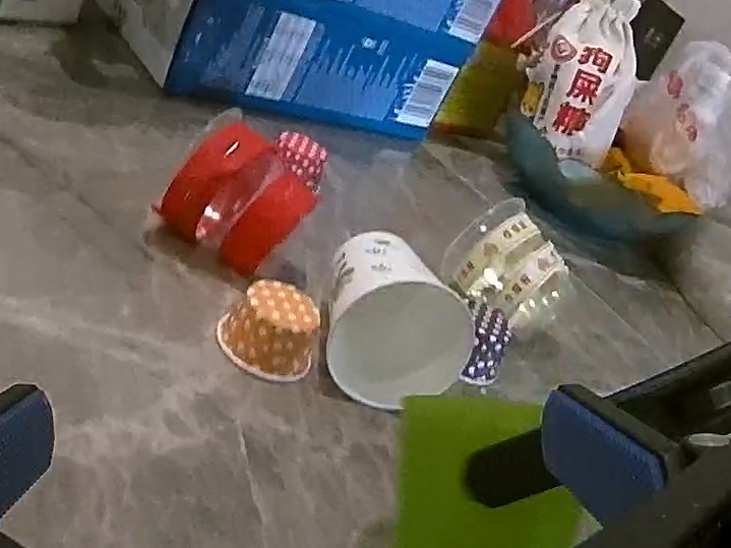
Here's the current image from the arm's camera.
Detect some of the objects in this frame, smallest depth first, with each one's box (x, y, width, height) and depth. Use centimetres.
1. orange polka-dot baking cup: [217, 280, 103, 102]; 34.1 cm
2. white paper cup: [325, 232, 149, 179]; 34.8 cm
3. red polka-dot baking cup: [276, 131, 51, 61]; 52.8 cm
4. blue bowl: [505, 111, 189, 134]; 70.2 cm

